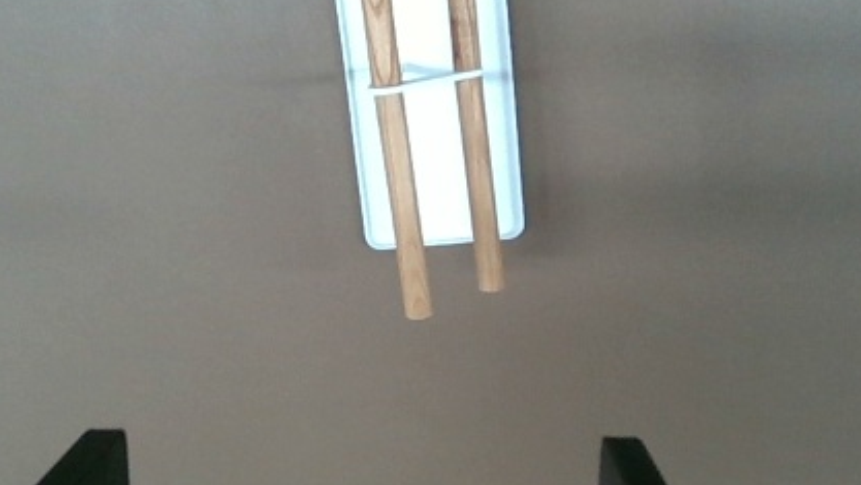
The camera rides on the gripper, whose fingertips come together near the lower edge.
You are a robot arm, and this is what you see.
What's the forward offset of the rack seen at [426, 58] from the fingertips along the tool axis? about 0.36 m
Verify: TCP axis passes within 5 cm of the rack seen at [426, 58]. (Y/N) N
